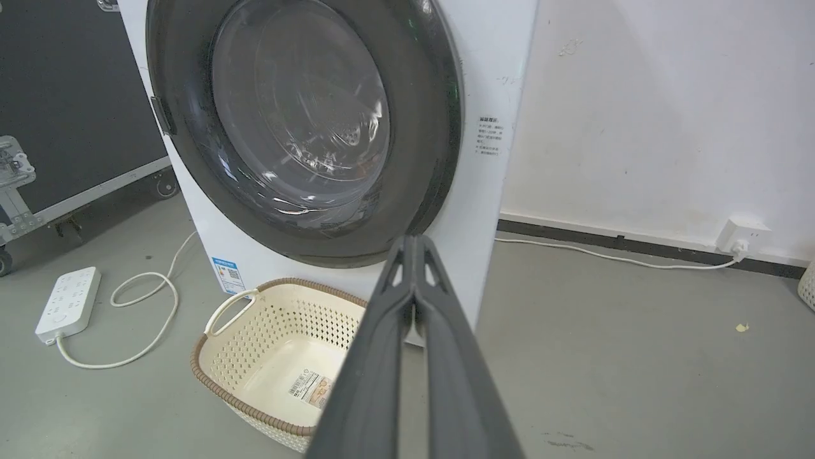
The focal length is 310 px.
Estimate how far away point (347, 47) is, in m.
0.404
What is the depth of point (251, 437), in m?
0.523
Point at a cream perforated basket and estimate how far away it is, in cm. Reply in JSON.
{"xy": [264, 361], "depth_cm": 63.7}
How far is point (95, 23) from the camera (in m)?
0.870
